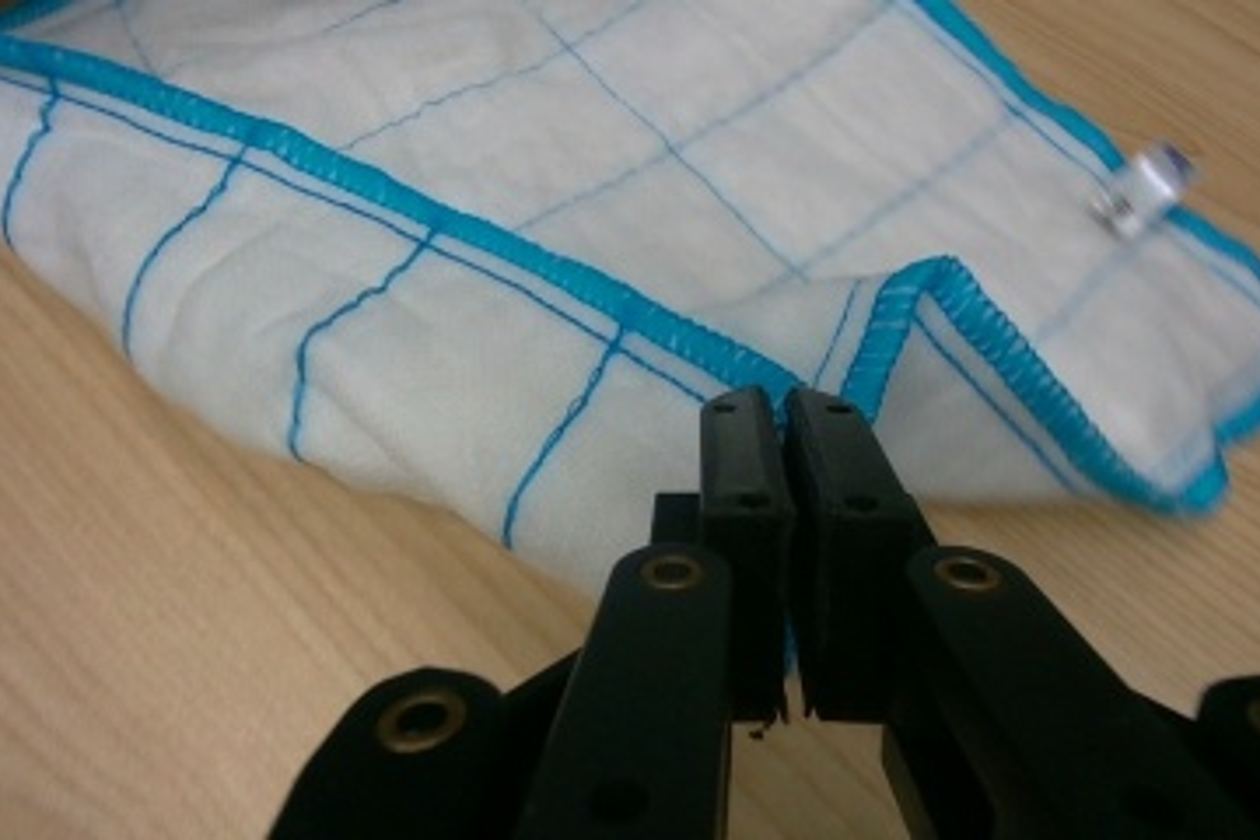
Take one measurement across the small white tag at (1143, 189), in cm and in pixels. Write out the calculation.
Real size ≈ 1.5 cm
Edges: (1122, 168), (1167, 213)
Size in pixels = √((1167 - 1122)² + (213 - 168)²) = 64 px
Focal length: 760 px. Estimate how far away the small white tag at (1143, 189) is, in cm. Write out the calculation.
Depth = focal length · real size / size in pixels = 760 · 1.5 / 64 = 17.8 cm
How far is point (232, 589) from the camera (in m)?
0.142
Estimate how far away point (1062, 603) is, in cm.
14.7
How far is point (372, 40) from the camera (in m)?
0.200
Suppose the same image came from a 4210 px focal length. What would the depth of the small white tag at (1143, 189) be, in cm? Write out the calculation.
Depth = focal length · real size / size in pixels = 4210 · 1.5 / 64 = 98.7 cm
